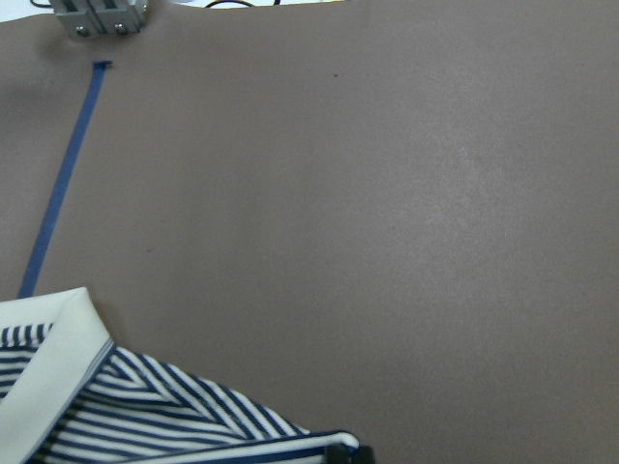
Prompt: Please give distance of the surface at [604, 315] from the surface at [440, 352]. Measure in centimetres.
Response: 8.8 centimetres

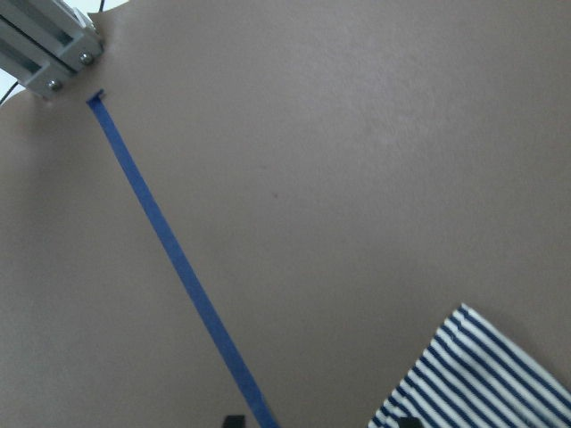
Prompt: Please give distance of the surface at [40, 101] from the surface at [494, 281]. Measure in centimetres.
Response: 35.3 centimetres

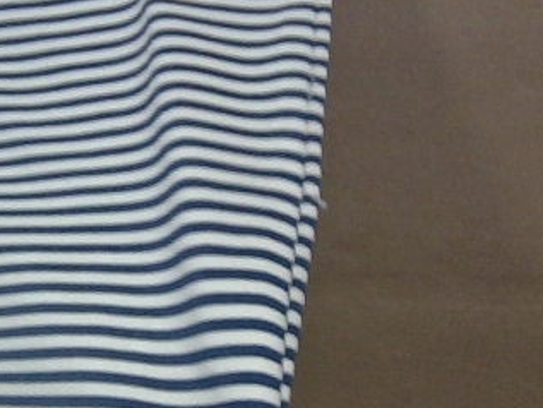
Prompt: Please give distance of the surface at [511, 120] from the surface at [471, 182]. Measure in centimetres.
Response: 2.4 centimetres

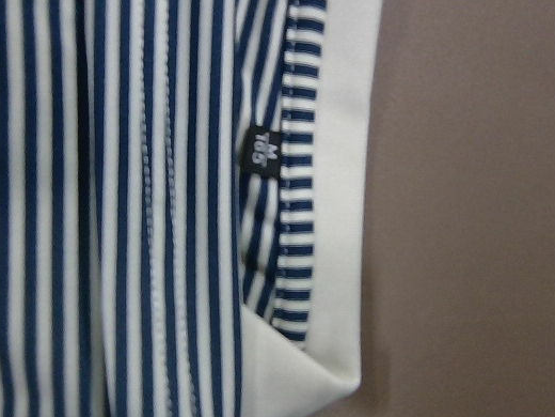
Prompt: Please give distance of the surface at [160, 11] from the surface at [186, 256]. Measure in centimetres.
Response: 6.5 centimetres

